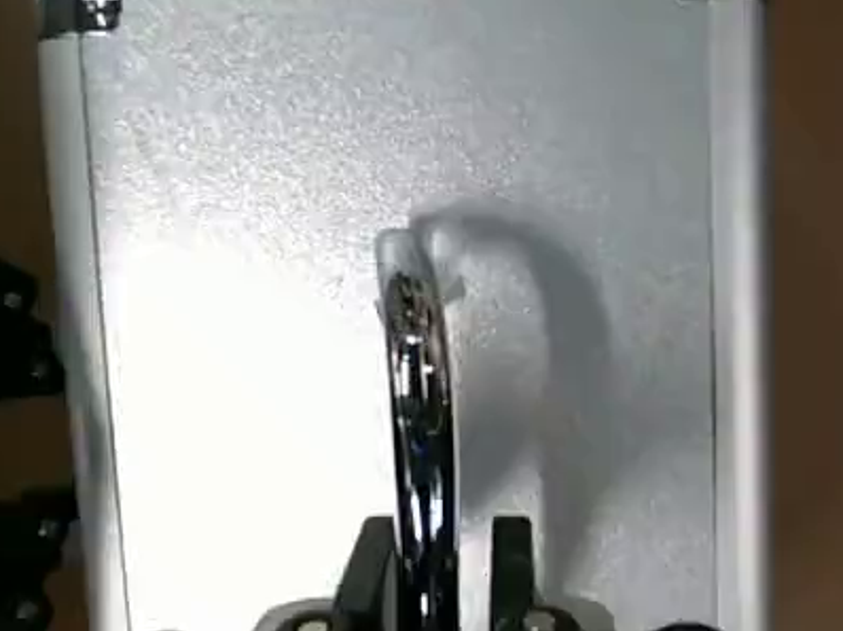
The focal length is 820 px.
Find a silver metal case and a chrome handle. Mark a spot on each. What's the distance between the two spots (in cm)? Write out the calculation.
Silver metal case: at (526, 83), depth ≈ 17.2 cm
Chrome handle: at (414, 310), depth ≈ 14.8 cm
Gap in the image plane ≈ 5.1 cm
Depth gap = 17.2 - 14.8 = 2.4 cm
Straight-line distance = √(gap in the image plane² + depth gap²) = √(5.1² + 2.4²) = 5.6 cm
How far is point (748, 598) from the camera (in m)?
0.182
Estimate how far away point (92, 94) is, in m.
0.175
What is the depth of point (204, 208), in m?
0.178
